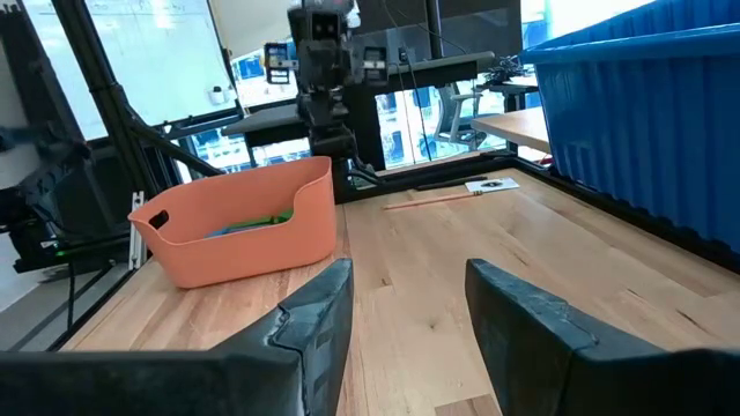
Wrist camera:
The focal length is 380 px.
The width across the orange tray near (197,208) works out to 25 centimeters.
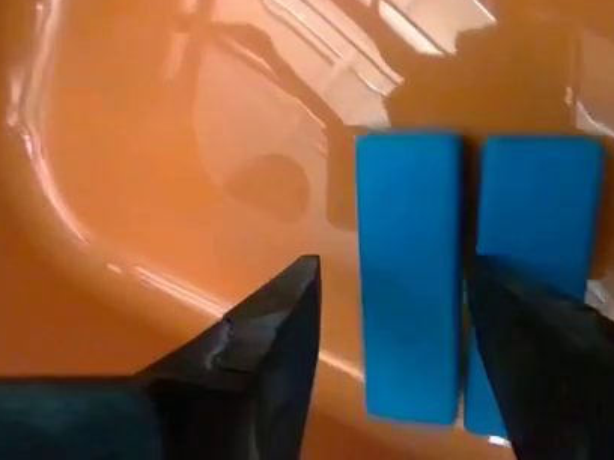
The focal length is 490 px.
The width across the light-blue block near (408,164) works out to 2 centimeters.
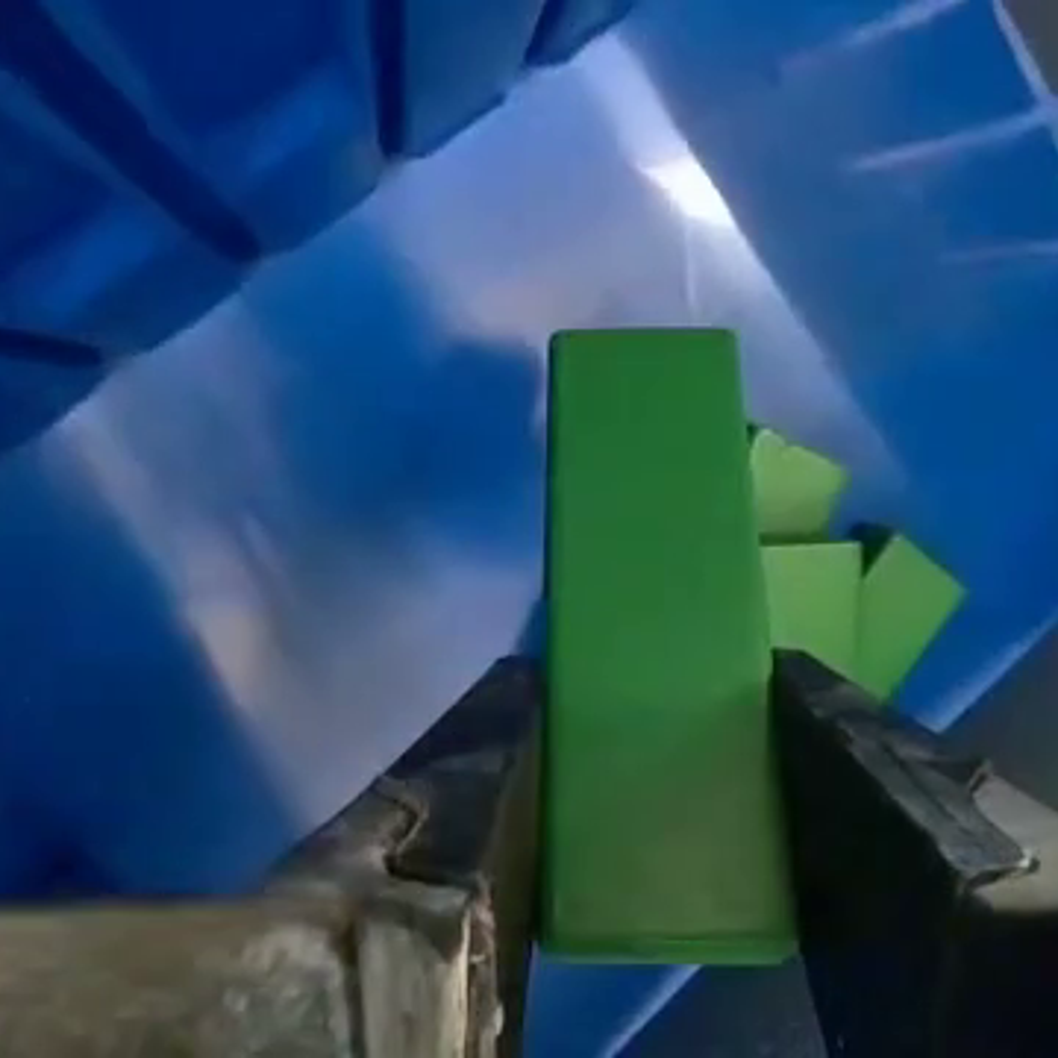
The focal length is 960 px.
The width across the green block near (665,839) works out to 2 centimeters.
